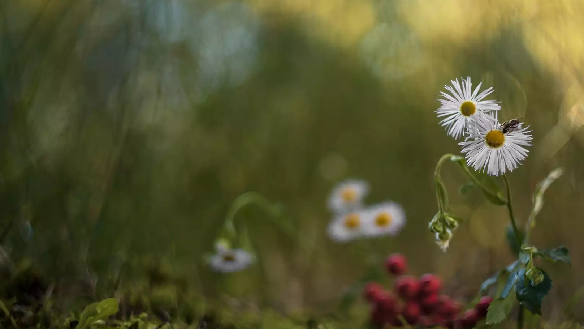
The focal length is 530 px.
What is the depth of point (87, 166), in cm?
16.8
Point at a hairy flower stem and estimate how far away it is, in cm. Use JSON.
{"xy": [520, 242], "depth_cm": 13.7}
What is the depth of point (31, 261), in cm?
15.0
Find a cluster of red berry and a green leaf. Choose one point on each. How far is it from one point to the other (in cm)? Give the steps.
Cluster of red berry: pixel (419, 301), depth ≈ 17.2 cm
Green leaf: pixel (541, 194), depth ≈ 14.4 cm
Difference across the image ≈ 4.7 cm
Depth difference = 17.2 − 14.4 = 2.8 cm
Straight-line distance = √(difference across the image² + depth difference²) = √(4.7² + 2.8²) = 5.5 cm
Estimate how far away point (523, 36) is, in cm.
19.3
